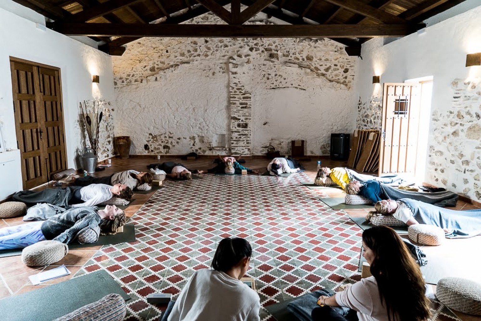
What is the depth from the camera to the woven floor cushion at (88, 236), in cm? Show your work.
Opposite edges: (77, 234), (99, 234)
Actual size parallel to the image plane: about 24.9 cm
Apparent size = 99 - 77 = 22 px
Focal length: about 350 px
Depth = focal length * actual size / apparent size = 350 * 24.9 / 22 = 396.1 cm
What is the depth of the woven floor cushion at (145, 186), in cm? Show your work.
Opposite edges: (136, 187), (152, 187)
Actual size parallel to the image plane: about 28.2 cm
Apparent size = 152 - 136 = 16 px
Depth = focal length * actual size / apparent size = 350 * 28.2 / 16 = 616.9 cm
